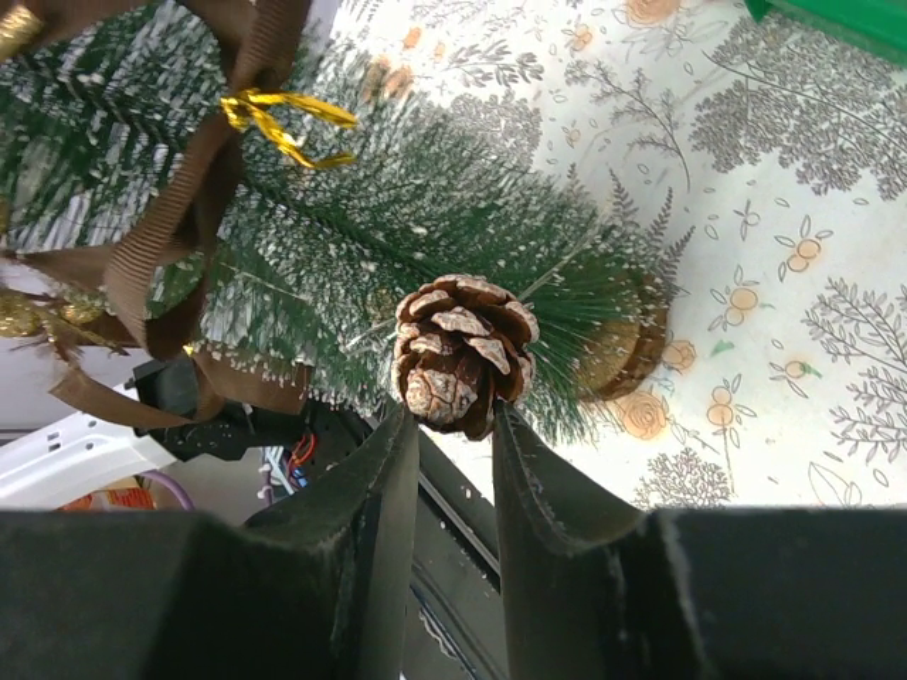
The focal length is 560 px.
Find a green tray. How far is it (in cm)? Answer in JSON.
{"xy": [870, 24], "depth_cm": 20.3}
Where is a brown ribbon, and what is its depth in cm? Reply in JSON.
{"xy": [257, 34], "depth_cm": 10.7}
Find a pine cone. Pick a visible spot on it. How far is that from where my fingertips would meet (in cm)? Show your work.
Where the fingertips would meet: at (452, 418), depth ≈ 14.9 cm
Pine cone: at (464, 332), depth ≈ 13.2 cm
Forward = object depth - fingertip depth = 13.2 - 14.9 = -1.7 cm
Right of the fingertips ≈ 0.3 cm
Down from the fingertips ≈ -2.3 cm
Total distance = √(forward² + right² + down²) = √((-1.7)² + 0.3² + (-2.3)²) = 2.9 cm
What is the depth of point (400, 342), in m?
0.135
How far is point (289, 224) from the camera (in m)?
0.175
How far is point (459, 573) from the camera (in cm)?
40.0
